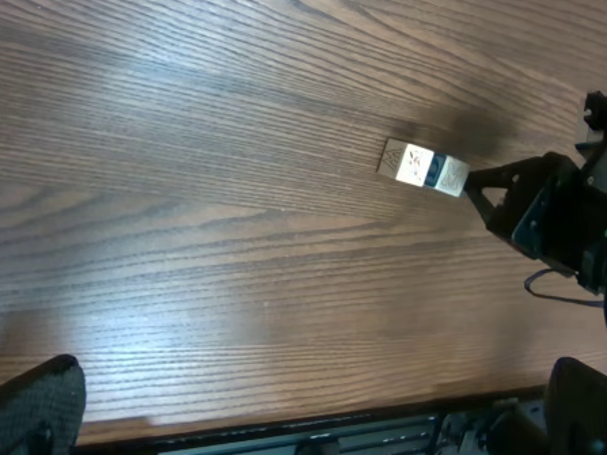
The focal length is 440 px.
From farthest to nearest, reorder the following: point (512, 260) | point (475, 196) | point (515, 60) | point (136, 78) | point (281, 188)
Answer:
1. point (512, 260)
2. point (515, 60)
3. point (475, 196)
4. point (281, 188)
5. point (136, 78)

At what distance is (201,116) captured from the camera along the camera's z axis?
30.6 cm

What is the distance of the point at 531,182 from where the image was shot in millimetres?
302

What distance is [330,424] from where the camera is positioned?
0.437m

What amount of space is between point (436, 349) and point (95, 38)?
0.426 meters

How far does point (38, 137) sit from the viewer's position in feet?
0.889

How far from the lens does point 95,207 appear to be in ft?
0.973

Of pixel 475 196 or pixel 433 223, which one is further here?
pixel 433 223

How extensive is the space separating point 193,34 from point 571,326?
0.575 metres

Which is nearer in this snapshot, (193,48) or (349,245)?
(193,48)

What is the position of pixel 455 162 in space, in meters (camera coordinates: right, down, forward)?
(0.130, -0.056, 0.374)

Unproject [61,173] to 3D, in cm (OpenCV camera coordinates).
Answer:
(-15.4, -3.5, 28.2)

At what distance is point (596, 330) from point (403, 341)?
1.111 ft

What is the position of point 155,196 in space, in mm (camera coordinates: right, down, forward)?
(-104, -22, 310)

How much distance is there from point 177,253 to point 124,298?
50 millimetres

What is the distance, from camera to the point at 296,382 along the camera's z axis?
1.361 feet

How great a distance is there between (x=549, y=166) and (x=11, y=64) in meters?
0.343

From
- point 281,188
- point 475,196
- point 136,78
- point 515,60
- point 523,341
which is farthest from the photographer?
point 523,341

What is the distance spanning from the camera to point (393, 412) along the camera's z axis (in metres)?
0.477

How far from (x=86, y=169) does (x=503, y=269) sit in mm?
422

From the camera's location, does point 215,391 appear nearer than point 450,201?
Yes

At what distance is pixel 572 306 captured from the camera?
562 millimetres

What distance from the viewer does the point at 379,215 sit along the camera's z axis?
39.4 cm
